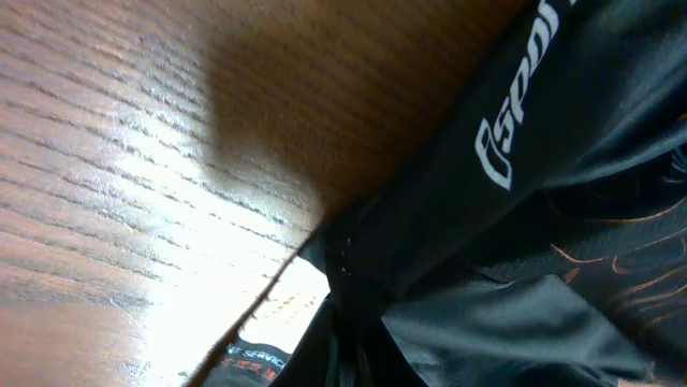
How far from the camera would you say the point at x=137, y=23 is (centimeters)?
Roughly 8.1 cm
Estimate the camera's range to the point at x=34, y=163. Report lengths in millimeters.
Roughly 89 mm
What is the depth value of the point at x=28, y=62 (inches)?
Roughly 3.1 in
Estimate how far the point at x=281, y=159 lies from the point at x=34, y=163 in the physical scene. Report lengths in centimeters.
Roughly 6.3 cm
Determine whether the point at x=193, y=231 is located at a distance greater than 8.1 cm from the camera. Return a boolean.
True
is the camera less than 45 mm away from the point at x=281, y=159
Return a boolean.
False
